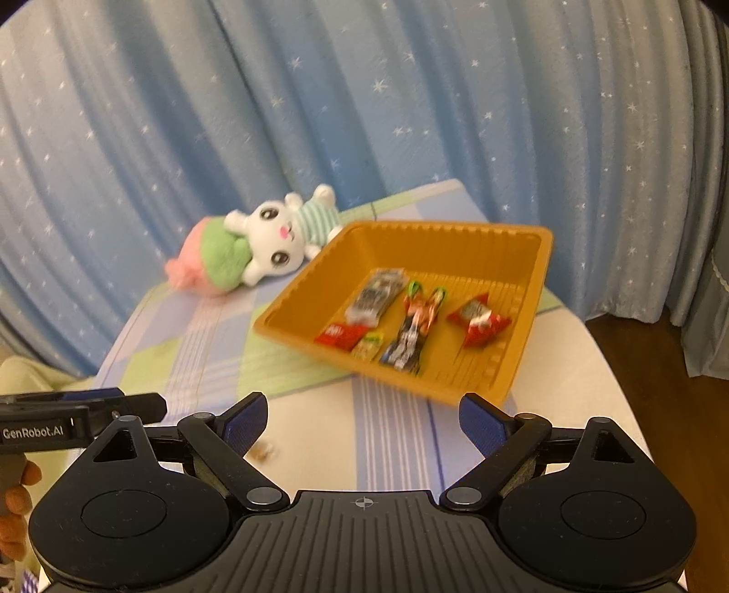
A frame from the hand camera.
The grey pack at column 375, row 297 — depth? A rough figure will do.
roughly 398 millimeters
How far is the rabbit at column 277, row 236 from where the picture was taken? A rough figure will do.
roughly 511 millimeters
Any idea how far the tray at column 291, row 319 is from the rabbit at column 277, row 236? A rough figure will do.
roughly 180 millimeters
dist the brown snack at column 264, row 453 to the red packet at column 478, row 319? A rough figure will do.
roughly 249 millimeters
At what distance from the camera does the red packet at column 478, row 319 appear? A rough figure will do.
roughly 309 millimeters
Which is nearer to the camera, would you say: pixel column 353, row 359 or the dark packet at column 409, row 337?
pixel column 353, row 359
